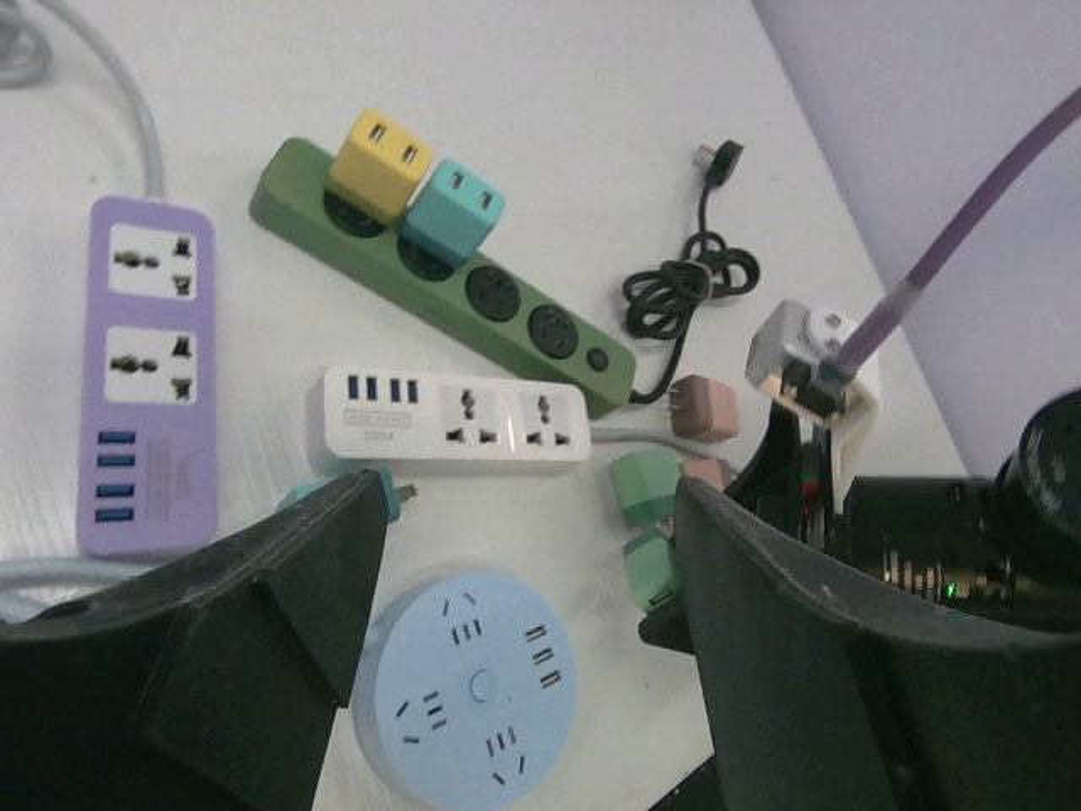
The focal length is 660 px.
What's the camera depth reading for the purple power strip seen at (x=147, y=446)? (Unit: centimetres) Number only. 26.6
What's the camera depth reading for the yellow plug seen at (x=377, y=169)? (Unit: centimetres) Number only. 32.4
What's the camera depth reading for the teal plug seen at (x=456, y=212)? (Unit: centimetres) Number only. 34.0
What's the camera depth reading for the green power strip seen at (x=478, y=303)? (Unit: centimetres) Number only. 38.1
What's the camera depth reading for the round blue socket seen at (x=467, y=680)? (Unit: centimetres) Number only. 31.0
